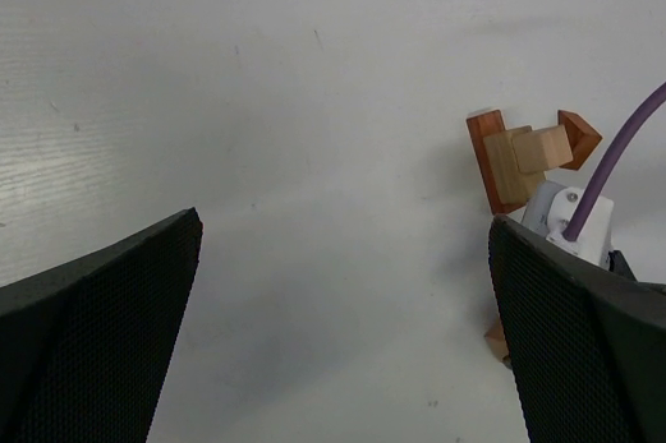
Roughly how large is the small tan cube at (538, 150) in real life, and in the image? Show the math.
Physical size: about 4.2 cm
Edges: (517, 157), (570, 142)
Apparent size = sqrt((570 - 517)^2 + (157 - 142)^2) = 55 px
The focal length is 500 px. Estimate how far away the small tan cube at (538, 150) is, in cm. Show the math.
Distance = focal length * physical size / apparent size = 500 * 4.2 / 55 = 38.2 cm
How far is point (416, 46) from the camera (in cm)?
42.2
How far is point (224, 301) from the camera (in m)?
0.32
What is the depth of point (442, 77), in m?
0.43
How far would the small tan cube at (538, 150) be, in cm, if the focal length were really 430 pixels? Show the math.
Distance = focal length * physical size / apparent size = 430 * 4.2 / 55 = 32.8 cm
